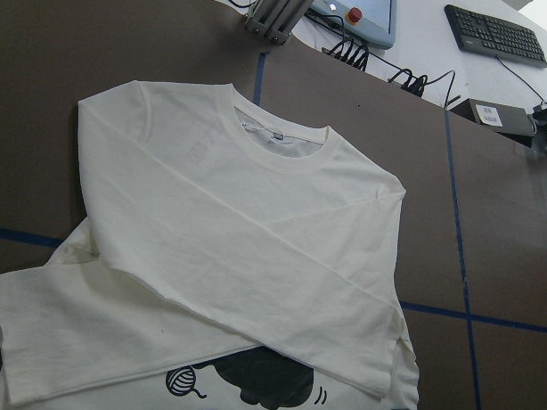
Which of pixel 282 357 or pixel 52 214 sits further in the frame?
pixel 282 357

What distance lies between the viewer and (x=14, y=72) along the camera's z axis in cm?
45.0

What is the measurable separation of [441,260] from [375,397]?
0.255 m

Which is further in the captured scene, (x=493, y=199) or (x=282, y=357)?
(x=493, y=199)

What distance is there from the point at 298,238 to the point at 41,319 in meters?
0.307

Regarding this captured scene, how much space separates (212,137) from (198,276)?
183 millimetres

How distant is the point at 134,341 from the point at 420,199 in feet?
1.641

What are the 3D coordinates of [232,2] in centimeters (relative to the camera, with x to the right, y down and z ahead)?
(-7.7, -38.5, 78.7)

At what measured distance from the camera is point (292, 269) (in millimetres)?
530

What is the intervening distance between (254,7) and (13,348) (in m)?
0.523

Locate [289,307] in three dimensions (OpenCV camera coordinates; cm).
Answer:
(2.0, 12.6, 50.9)

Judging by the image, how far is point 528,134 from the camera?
0.997 meters

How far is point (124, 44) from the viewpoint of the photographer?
52.6cm

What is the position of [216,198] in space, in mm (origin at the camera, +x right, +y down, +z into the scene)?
(-70, -8, 515)

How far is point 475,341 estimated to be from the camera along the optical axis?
0.646 meters

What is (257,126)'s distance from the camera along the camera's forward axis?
582 millimetres

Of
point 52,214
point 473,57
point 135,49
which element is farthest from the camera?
point 473,57

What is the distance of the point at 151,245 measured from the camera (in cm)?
45.7

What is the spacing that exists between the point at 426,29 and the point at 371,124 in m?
0.516

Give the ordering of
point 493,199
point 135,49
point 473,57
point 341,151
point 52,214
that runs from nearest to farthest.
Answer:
1. point 52,214
2. point 135,49
3. point 341,151
4. point 493,199
5. point 473,57

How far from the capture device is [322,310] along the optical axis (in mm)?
529

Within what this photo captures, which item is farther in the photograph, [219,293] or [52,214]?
[219,293]

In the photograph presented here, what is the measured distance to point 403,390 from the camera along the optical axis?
0.548 m
